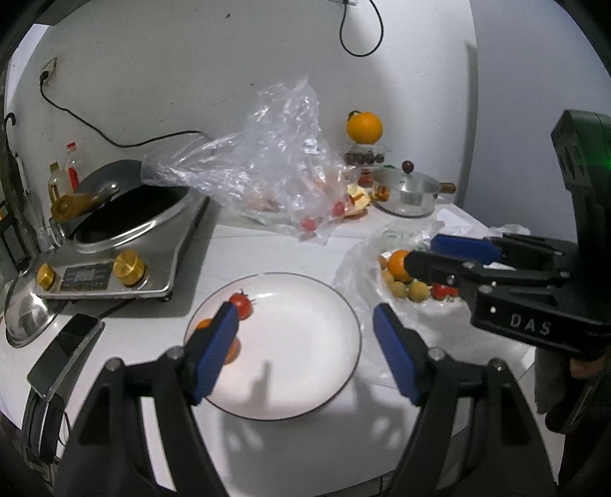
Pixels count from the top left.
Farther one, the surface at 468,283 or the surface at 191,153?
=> the surface at 191,153
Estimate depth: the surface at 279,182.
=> ~38.4 centimetres
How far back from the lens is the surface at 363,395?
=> ~18.2 centimetres
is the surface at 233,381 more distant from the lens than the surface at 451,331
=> no
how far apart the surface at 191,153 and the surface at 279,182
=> ~23.0 centimetres
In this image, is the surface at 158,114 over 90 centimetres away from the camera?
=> no
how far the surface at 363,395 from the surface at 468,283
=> ~15.2 centimetres
